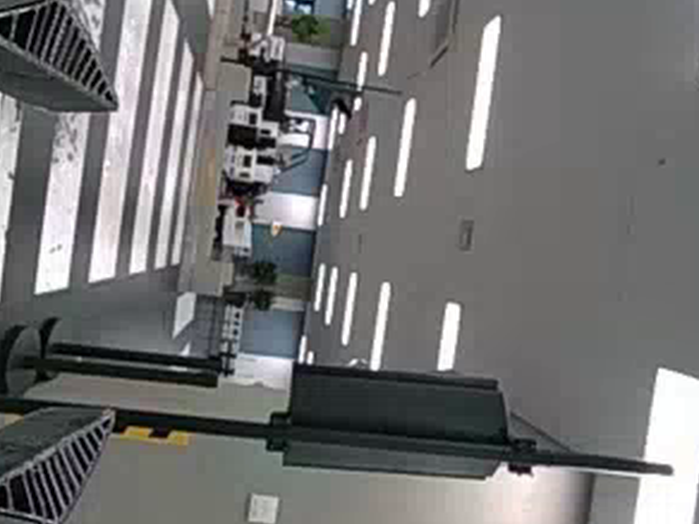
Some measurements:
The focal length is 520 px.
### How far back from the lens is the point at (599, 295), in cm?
About 269.8 centimeters.

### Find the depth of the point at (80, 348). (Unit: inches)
Depth: 91.3 inches.

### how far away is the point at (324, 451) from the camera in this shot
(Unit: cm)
Its depth is about 164.7 centimeters.

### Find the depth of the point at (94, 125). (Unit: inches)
Somewhere near 106.5 inches.

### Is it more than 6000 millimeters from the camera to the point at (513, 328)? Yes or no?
no

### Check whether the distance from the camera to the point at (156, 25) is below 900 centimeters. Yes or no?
yes

